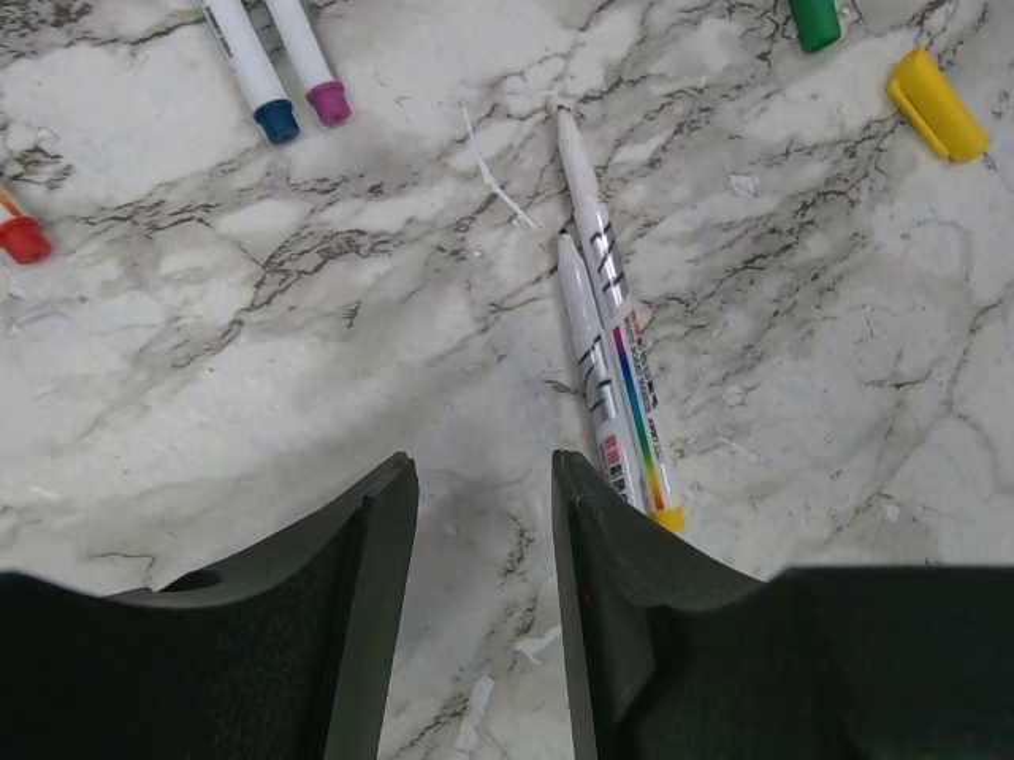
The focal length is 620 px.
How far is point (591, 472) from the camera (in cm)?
12.6
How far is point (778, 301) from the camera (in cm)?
20.3
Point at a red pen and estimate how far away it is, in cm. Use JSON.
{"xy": [22, 238], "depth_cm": 14.9}
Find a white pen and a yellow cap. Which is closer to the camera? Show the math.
White pen: at (618, 312), depth: about 18.1 cm
Yellow cap: at (921, 91), depth: about 20.4 cm
Depths: 18.1 < 20.4
Closer to the camera: white pen
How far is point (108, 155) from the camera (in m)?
0.160
